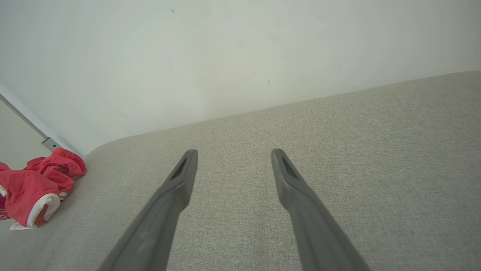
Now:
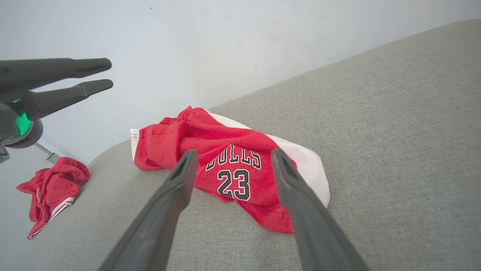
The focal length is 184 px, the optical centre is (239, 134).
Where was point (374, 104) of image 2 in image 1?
[390, 147]
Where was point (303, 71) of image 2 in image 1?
[314, 92]
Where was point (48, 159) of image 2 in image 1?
[42, 143]
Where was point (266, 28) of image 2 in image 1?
[284, 45]
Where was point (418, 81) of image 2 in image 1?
[434, 129]
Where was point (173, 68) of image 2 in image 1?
[184, 70]
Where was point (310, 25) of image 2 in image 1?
[327, 49]
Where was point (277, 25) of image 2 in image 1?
[295, 44]
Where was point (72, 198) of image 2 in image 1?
[65, 193]
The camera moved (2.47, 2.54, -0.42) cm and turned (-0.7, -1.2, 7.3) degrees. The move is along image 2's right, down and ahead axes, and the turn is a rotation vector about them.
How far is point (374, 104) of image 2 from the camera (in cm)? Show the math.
Match in image 1: (390, 147)
Lens distortion: small
Without the rotation = (390, 147) rotated by (0.7, 1.2, -7.3) degrees = (397, 125)
Disparity in x = 397 - 374 = 23 px
Pixels from centre = 397 - 239 = 158 px
Depth = (focal length * move right - pixels from centre * move ahead) / disparity = (184 * 2.47 - 158 * (-0.42)) / 23 = (454.48 - (-66.36)) / 23 = 520.84 / 23 = 22.6 cm
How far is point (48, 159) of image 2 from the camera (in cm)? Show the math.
Match in image 1: (42, 143)
Lens distortion: too large to triangulate
Estimated depth ~ 85.9 cm
